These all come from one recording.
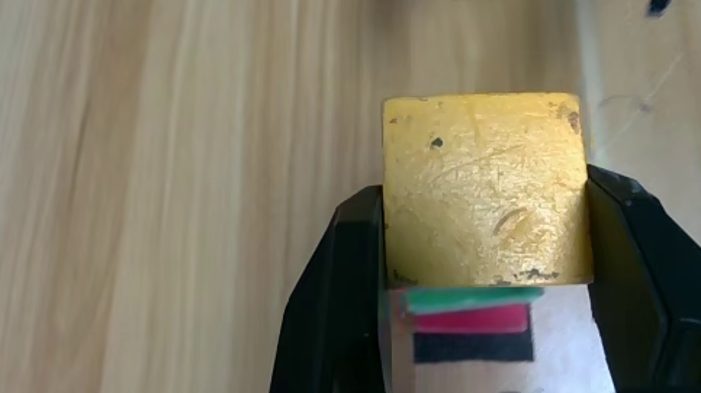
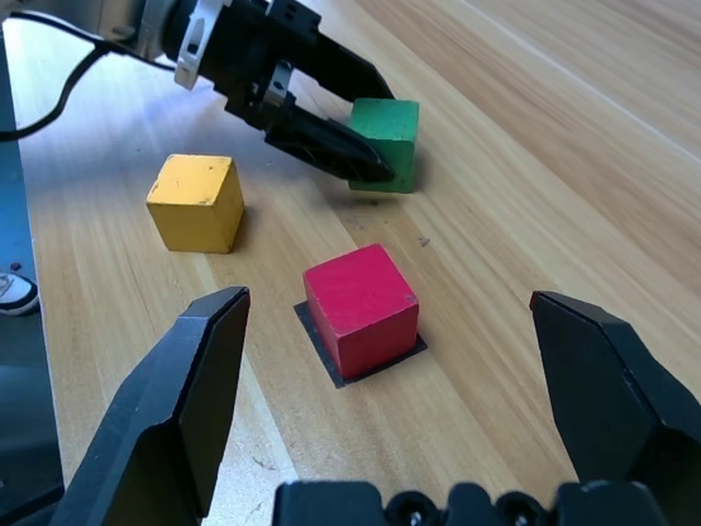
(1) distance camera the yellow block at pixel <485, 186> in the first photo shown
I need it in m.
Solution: 0.12 m.
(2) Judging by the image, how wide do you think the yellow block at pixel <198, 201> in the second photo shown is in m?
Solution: 0.06 m.
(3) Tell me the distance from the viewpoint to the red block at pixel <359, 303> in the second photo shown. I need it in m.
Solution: 0.22 m.
